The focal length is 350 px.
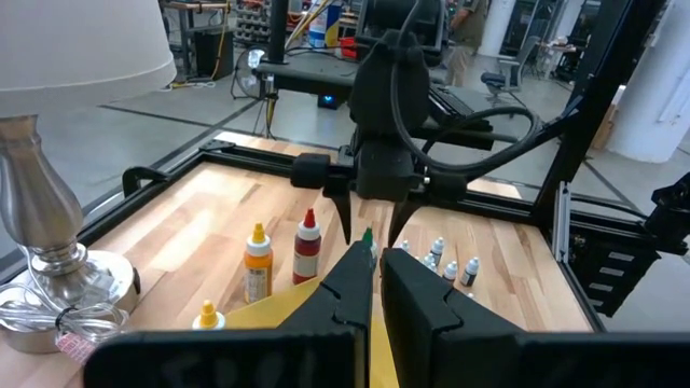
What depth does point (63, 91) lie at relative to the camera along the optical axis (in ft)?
0.689

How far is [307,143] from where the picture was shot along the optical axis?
2.989 meters

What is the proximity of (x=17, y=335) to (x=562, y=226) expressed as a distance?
0.784 meters

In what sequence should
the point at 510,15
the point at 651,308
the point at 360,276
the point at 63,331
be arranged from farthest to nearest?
the point at 510,15
the point at 651,308
the point at 63,331
the point at 360,276

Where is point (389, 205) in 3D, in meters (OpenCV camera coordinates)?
(0.084, 0.016, 0.703)

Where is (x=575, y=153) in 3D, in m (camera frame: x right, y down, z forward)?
(0.412, -0.079, 0.627)

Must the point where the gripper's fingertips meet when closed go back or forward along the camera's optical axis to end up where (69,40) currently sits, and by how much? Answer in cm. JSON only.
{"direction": "forward", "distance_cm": 10.1}

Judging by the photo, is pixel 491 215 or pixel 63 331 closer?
pixel 63 331

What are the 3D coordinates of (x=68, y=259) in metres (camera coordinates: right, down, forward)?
(-0.295, 0.065, 0.364)

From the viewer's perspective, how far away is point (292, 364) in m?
0.035

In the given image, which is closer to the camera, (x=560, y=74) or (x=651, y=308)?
(x=651, y=308)

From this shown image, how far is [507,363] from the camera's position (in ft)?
0.132

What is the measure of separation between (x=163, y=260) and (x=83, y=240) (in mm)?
114

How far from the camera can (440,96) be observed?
3.759 feet

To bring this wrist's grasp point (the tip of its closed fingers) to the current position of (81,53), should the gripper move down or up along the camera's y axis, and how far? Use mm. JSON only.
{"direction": "up", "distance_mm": 109}

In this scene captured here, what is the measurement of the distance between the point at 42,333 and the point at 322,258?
0.333 m

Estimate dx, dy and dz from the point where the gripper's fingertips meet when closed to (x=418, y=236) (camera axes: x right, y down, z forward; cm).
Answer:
(11.6, 5.1, 51.5)

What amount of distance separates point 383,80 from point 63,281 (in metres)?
0.382

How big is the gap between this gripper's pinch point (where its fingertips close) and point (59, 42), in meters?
0.235

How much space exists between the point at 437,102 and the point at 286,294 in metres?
0.871

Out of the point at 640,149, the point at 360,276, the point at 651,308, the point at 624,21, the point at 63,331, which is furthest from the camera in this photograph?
the point at 640,149

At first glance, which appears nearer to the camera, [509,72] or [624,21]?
[624,21]

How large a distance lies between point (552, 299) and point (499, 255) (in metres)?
0.106

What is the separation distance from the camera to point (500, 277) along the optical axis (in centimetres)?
55.5

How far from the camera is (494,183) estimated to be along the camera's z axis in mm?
847

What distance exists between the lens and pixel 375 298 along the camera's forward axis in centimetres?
47.1

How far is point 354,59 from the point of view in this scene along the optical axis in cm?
125.4
